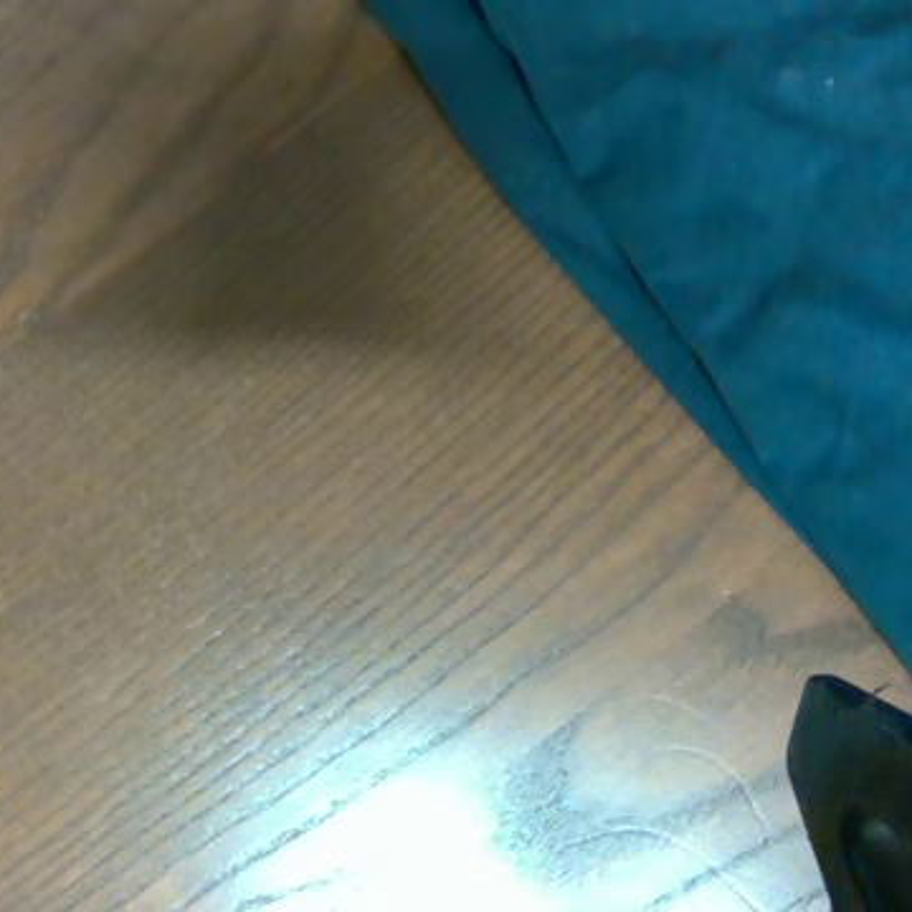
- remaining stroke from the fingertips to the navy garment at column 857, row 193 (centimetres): 16.8
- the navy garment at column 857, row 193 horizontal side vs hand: right
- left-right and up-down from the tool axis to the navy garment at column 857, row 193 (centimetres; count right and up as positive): [13.3, 4.2]
